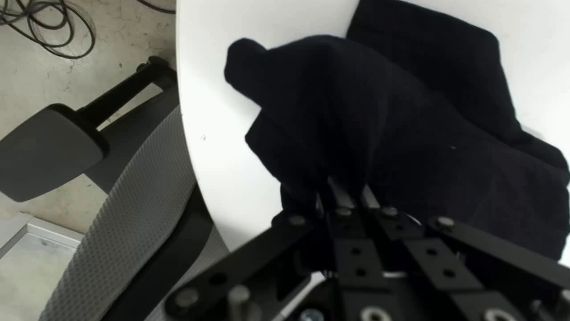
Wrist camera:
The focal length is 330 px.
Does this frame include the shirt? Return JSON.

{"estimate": true}

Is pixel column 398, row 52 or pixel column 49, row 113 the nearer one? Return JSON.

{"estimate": "pixel column 398, row 52"}

